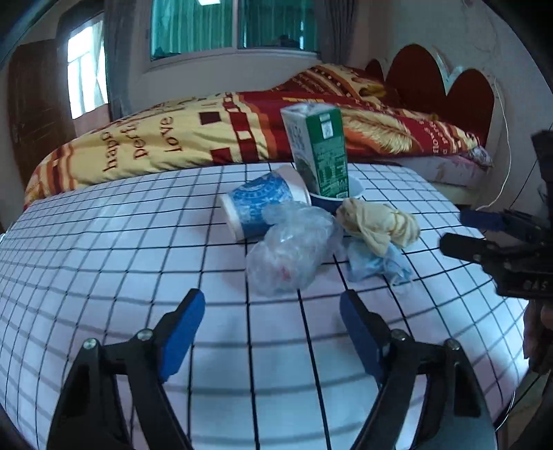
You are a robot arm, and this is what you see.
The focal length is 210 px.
Along the viewing direction, how far away is the spot at pixel (425, 115), in cm? Answer in a sentence. The range from the camera to the spot at pixel (425, 115) is 74.5cm.
Of the green carton at (320, 152) and the spot at pixel (253, 107), which one is farther from the camera? Answer in a sentence. Depth comparison of the spot at pixel (253, 107) and the green carton at (320, 152): the farther is the spot at pixel (253, 107).
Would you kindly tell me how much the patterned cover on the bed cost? I can't tell what the bed cover cost from this photo.
Estimate the distance that separates the checked tablecloth at (104, 263) and the green carton at (320, 152). Answer in cm. Answer in a sentence. The green carton at (320, 152) lies at a distance from the checked tablecloth at (104, 263) of about 27.3cm.
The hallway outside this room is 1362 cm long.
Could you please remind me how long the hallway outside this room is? The hallway is 1362 cm long.
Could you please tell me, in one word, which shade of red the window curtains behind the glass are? Green
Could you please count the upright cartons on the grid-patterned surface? There is one upright carton on the surface.
If you stretched a string from the spot at pixel (221, 68) straight to the blue paper cup at (259, 204), how long would it be, in cm? Answer in a sentence. The direct distance between the spot at pixel (221, 68) and the blue paper cup at (259, 204) works out to 185.2cm.
